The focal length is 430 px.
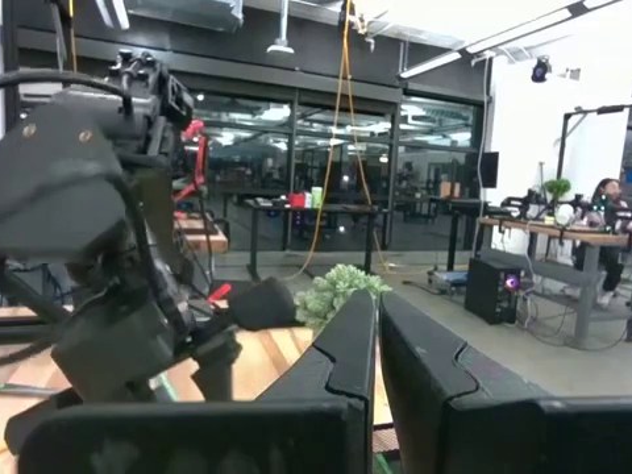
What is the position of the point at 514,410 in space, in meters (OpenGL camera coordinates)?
(0.020, -0.018, -0.042)

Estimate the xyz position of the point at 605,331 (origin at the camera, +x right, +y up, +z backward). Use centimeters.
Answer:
(235.8, -76.8, -331.7)

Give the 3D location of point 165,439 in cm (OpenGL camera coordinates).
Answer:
(-1.2, -1.7, -3.6)

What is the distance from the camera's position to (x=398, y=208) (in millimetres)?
5285

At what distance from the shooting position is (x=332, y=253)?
16.780 feet

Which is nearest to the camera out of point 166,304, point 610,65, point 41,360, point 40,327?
point 166,304

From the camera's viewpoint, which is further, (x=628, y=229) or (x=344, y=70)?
(x=344, y=70)

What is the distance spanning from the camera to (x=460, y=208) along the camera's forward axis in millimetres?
4338

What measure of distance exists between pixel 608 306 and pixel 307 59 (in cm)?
393.6

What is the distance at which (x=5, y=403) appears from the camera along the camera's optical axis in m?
0.50

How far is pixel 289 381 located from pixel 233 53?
518.0 centimetres

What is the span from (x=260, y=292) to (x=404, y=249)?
517.3 centimetres

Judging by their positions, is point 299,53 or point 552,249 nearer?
point 552,249

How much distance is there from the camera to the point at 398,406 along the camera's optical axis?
0.283 ft

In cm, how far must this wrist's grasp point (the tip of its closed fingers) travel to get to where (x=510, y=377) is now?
4.6

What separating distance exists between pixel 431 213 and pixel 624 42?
9.403ft

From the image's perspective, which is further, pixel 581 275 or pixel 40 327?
pixel 581 275

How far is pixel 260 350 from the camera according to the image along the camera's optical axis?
67.5cm

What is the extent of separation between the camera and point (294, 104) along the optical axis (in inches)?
197.97

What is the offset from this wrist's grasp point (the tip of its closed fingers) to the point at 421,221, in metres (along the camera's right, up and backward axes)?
(1.329, 0.212, -5.235)

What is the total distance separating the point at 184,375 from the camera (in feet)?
1.93

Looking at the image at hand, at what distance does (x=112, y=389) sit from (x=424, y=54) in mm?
5702

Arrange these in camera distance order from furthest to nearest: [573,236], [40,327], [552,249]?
1. [552,249]
2. [573,236]
3. [40,327]

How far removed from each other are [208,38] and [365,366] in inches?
205.36

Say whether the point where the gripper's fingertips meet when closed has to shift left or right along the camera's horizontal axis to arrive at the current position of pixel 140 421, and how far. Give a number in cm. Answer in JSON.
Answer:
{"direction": "left", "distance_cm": 3.2}

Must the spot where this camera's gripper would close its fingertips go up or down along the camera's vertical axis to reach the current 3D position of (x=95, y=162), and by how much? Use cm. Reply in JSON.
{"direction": "up", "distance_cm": 5.4}

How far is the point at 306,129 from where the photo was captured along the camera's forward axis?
5.06m
